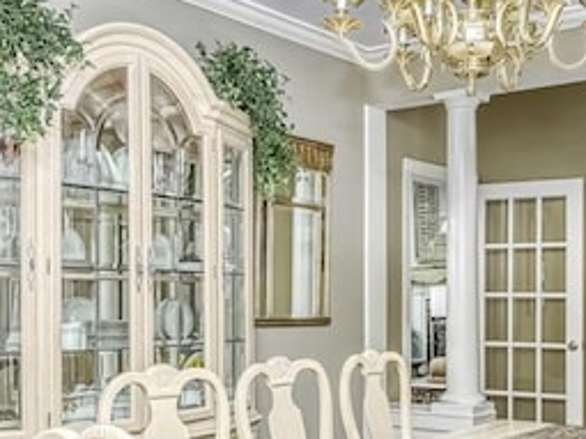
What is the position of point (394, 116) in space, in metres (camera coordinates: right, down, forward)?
(0.64, -0.64, 5.58)

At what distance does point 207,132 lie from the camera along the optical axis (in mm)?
3706

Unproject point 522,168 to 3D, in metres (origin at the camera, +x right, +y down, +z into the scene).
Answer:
(1.58, -0.35, 5.95)

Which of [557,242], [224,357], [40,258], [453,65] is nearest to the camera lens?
[453,65]

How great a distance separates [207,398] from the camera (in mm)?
3629

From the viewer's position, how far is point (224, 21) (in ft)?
14.7

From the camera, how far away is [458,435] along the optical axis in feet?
10.0

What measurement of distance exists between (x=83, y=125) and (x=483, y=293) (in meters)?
3.50

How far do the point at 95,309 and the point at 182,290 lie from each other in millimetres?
395

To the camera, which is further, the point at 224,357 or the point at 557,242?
the point at 557,242

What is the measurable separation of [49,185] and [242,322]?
1080 mm

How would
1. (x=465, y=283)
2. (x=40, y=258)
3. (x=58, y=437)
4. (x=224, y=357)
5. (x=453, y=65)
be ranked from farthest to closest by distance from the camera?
(x=465, y=283)
(x=224, y=357)
(x=40, y=258)
(x=453, y=65)
(x=58, y=437)

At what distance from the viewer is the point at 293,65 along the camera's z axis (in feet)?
16.0

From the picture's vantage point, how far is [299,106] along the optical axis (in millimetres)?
4910

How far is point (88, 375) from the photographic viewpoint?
3.33 meters

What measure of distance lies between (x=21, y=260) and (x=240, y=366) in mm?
1121

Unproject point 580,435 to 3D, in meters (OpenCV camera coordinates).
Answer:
(1.03, 0.77, 3.02)

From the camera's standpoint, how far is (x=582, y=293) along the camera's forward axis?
18.4ft

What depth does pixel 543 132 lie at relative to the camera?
5.87 metres

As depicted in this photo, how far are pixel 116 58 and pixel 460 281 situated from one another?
2.33m

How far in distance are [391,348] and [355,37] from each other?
74.2 inches

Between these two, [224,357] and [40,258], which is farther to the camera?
[224,357]

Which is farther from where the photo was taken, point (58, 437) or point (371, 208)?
point (371, 208)
